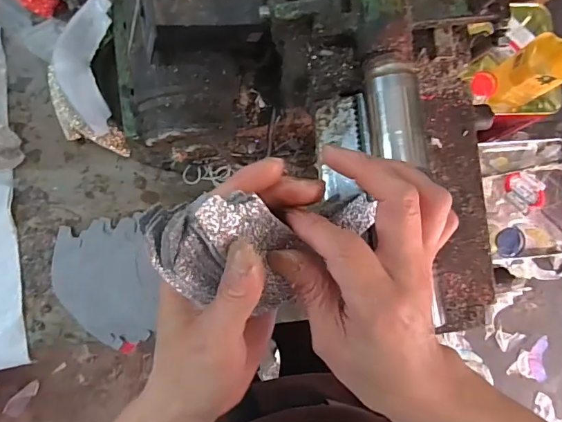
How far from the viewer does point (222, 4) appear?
332 millimetres

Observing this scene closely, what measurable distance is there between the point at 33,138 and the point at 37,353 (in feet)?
2.969

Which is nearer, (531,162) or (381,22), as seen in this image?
(381,22)

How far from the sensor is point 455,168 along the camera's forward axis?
333mm

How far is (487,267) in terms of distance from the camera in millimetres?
333

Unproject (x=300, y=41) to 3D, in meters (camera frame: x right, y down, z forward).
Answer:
(0.015, -0.124, 0.326)

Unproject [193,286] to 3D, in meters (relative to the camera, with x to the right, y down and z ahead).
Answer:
(-0.040, 0.035, 0.214)

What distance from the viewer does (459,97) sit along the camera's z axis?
33.1 centimetres

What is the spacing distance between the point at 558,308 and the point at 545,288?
0.071 meters

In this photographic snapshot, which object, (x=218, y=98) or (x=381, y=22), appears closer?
(x=381, y=22)

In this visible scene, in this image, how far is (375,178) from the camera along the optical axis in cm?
21.5

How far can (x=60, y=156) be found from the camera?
0.533m

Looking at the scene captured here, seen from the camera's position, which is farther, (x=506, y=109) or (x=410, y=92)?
(x=506, y=109)

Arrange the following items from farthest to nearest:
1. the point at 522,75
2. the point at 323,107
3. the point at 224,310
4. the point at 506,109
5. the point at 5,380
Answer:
the point at 5,380 > the point at 506,109 > the point at 522,75 > the point at 323,107 > the point at 224,310

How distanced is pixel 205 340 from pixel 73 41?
1.249 feet

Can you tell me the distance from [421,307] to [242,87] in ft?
1.056

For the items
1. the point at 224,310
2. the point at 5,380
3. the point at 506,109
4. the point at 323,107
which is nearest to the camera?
the point at 224,310

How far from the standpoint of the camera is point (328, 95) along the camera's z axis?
32.7cm

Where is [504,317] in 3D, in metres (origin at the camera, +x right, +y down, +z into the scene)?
(0.648, 0.307, 1.278)

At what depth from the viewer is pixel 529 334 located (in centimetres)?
128.1

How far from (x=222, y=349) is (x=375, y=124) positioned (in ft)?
0.565

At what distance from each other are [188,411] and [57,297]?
1.209 feet

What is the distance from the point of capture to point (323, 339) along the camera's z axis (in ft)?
0.758
